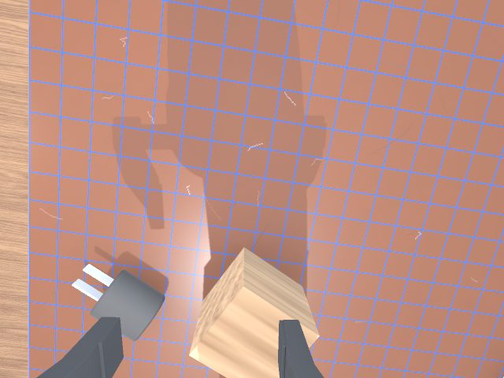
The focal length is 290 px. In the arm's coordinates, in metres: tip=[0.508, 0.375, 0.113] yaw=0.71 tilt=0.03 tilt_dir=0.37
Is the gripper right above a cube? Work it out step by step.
Cube: at (249, 319)
Where the gripper would land: (215, 265)
Gap right in the picture ≈ 0.022 m
Gap up in the picture ≈ -0.005 m
Picture right, in the arm's axes = (cos(yaw), sin(yaw)) = (cos(0.71), sin(0.71)) = (0.758, 0.652)
Picture up, in the arm's axes = (-sin(yaw), cos(yaw)) = (-0.652, 0.758)
Move = gap right · picture right + gap up · picture up = 0.022 · (0.758, 0.652) + (-0.005) · (-0.652, 0.758) = (0.020, 0.011) m
New position = tip + move = (0.508, 0.375) + (0.020, 0.011) = (0.528, 0.386) m
Length of the move = √(0.020² + 0.011²) = 0.023 m
Lined up (within 0.02 m)? 0.023 ≥ 0.02, so no
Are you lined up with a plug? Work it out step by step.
Plug: at (123, 300)
Where the gripper would land: (215, 265)
Gap right in the picture ≈ -0.052 m
Gap up in the picture ≈ -0.010 m
Picture right, in the arm's axes = (cos(yaw), sin(yaw)) = (cos(0.71), sin(0.71)) = (0.758, 0.652)
Picture up, in the arm's axes = (-sin(yaw), cos(yaw)) = (-0.652, 0.758)
Move = gap right · picture right + gap up · picture up = -0.052 · (0.758, 0.652) + (-0.010) · (-0.652, 0.758) = (-0.033, -0.041) m
New position = tip + move = (0.508, 0.375) + (-0.033, -0.041) = (0.475, 0.334) m
Length of the move = √((-0.033)² + (-0.041)²) = 0.053 m
Lined up (within 0.02 m)? 0.053 ≥ 0.02, so no
